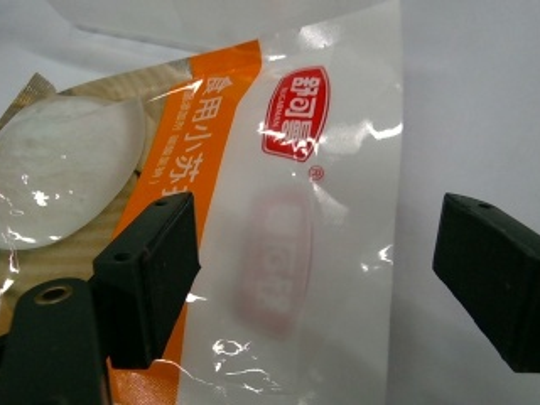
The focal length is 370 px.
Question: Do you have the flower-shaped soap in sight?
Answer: No.

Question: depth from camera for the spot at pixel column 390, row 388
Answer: Approximately 113 mm.

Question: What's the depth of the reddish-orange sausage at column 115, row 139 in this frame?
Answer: This image doesn't seem to have a reddish-orange sausage in it.

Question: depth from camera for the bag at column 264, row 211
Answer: Approximately 120 mm.

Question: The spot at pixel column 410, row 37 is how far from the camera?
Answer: Approximately 186 mm.

